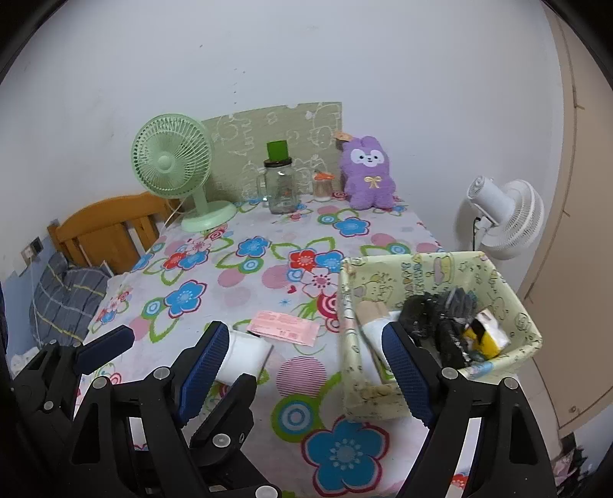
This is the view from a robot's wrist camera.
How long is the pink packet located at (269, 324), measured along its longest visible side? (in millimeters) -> 92 mm
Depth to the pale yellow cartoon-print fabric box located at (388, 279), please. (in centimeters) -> 26.4 cm
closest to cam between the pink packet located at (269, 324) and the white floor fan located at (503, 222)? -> the pink packet
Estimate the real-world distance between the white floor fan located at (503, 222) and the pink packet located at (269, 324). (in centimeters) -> 74.0 cm
